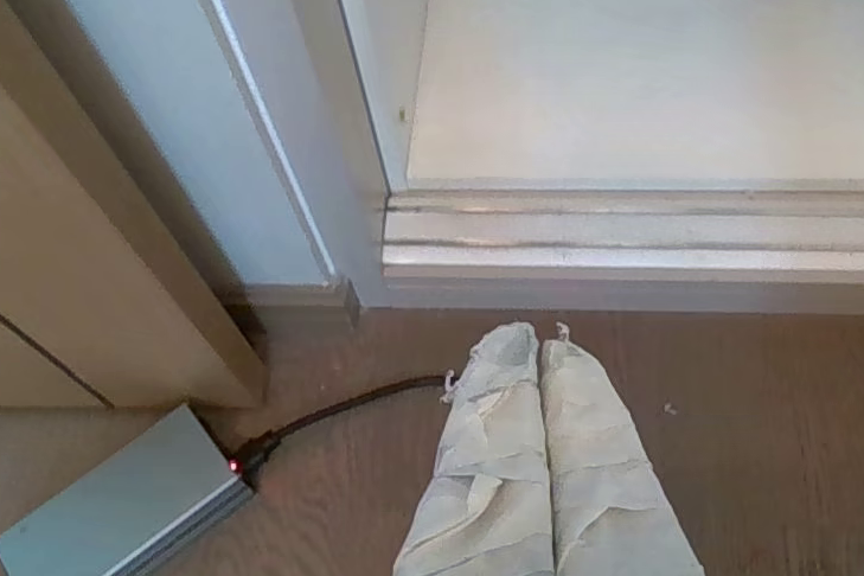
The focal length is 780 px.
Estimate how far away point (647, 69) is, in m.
0.84
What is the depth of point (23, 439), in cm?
80.3
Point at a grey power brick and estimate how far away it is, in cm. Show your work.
Location: (119, 518)
Edges: (83, 476), (151, 570)
Span in pixels = √((151 − 83)² + (570 − 476)²) = 116 px
Real span ≈ 10.8 cm
Distance = focal length × real span ÷ span in pixels = 780 × 10.8 ÷ 116 = 72.6 cm
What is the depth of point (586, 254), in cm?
76.4
